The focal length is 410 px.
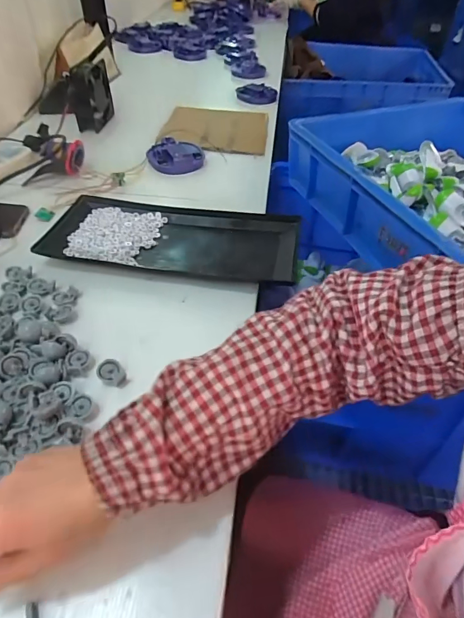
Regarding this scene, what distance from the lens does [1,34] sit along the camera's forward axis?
2.559 ft

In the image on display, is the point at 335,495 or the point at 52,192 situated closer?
the point at 335,495

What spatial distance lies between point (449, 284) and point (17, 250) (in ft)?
1.825

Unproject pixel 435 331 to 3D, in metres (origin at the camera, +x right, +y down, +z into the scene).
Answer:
(0.139, 0.015, 0.271)

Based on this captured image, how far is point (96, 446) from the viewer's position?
29.6cm

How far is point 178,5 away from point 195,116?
4.219 feet

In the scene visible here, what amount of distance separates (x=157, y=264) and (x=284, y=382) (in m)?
0.320

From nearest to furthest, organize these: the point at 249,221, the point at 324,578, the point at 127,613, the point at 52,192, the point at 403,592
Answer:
the point at 127,613 → the point at 403,592 → the point at 324,578 → the point at 249,221 → the point at 52,192

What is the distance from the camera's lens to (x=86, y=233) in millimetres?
599

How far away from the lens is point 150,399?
301 millimetres

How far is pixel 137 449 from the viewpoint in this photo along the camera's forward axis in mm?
288

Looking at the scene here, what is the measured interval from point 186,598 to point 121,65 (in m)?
1.327

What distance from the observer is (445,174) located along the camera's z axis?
602 millimetres

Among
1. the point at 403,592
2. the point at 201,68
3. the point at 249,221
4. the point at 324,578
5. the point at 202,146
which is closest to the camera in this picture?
the point at 403,592

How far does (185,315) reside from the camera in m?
0.527

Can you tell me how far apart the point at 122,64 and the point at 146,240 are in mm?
895

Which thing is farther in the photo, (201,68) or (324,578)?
(201,68)

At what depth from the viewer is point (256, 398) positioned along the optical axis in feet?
1.016

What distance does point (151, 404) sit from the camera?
29.8cm

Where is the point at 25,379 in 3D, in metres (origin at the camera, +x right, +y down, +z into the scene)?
(-0.207, 0.070, 0.433)

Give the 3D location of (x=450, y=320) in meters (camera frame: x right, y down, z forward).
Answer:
(0.148, 0.007, 0.267)

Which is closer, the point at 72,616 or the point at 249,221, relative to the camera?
the point at 72,616

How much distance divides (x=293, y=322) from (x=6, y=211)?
20.95 inches
